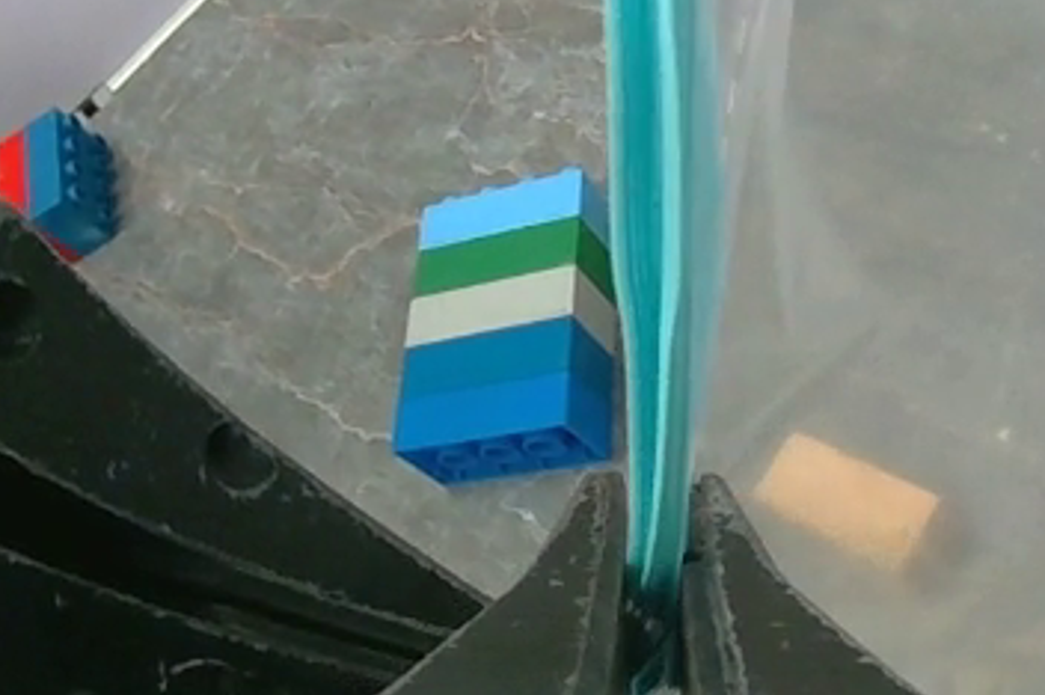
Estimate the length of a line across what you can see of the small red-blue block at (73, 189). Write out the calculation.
True size ≈ 6.5 cm
Opposite edges: (18, 134), (116, 232)
Size in the image = √((116 - 18)² + (232 - 134)²) = 139 px
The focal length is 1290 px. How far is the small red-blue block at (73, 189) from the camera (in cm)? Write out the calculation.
Depth = focal length · true size / size in the image = 1290 · 6.5 / 139 = 60.3 cm
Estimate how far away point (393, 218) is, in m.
0.511
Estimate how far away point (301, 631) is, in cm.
14.8
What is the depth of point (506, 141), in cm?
50.5
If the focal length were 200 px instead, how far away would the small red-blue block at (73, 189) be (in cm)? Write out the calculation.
Depth = focal length · true size / size in the image = 200 · 6.5 / 139 = 9.4 cm
